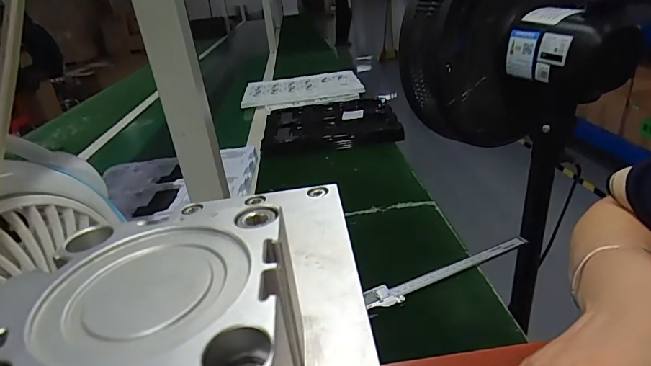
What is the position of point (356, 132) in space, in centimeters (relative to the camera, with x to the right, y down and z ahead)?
(6.9, -11.4, 91.8)

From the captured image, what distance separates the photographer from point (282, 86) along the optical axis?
1.374m

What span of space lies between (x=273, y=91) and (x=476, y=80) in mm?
823

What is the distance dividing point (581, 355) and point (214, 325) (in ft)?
0.594

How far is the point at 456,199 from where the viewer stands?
91.0cm

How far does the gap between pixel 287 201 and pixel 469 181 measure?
0.771 metres

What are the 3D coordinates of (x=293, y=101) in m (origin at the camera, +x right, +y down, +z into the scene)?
(-0.097, -0.244, 1.231)

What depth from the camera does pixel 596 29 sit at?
0.506m

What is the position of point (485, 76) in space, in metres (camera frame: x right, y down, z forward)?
(0.248, -0.165, 0.633)

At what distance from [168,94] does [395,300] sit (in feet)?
1.091

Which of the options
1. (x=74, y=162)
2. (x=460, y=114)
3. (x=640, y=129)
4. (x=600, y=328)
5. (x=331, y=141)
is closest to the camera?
(x=600, y=328)

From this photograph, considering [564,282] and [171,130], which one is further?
[564,282]

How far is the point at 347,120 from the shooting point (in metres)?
0.981

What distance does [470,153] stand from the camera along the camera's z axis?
843 millimetres

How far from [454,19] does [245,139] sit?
0.697 meters

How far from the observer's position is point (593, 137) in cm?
185.8

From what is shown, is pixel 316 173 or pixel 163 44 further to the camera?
pixel 316 173

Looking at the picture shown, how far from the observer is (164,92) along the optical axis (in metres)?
0.436

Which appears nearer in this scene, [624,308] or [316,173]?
[624,308]

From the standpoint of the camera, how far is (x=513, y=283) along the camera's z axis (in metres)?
0.820

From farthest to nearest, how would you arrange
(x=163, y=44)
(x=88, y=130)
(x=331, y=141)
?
(x=88, y=130)
(x=331, y=141)
(x=163, y=44)

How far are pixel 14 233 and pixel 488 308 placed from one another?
0.429 m

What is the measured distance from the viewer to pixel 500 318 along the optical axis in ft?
1.398
